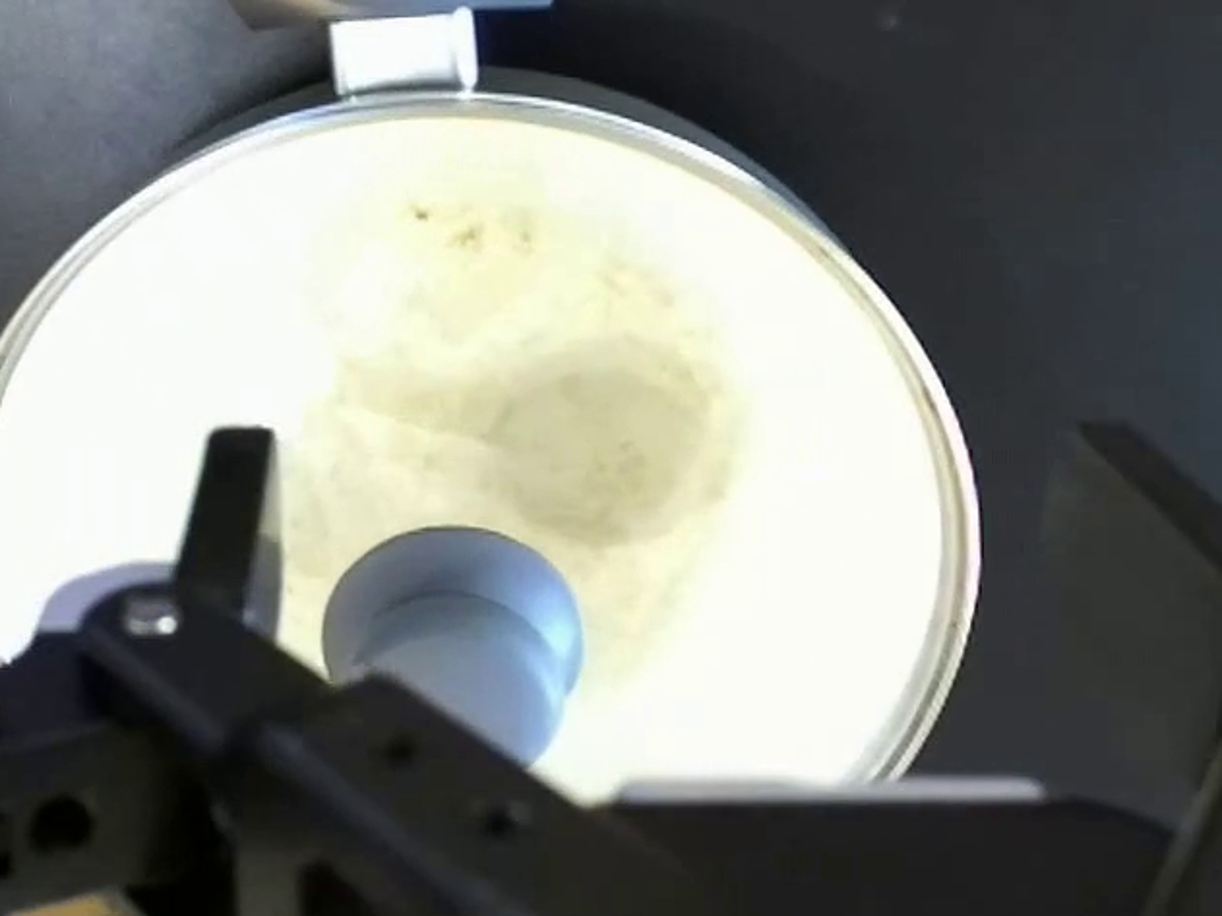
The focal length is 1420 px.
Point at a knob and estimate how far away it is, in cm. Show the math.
Position in the image: (456, 634)
Opposite edges: (346, 575), (578, 678)
Apparent size = √((578 − 346)² + (678 − 575)²) = 254 px
Actual size ≈ 6.1 cm
Distance = focal length × actual size ÷ apparent size = 1420 × 6.1 ÷ 254 = 34.1 cm
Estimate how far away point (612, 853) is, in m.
0.080
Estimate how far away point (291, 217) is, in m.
0.419
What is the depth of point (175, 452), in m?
0.453
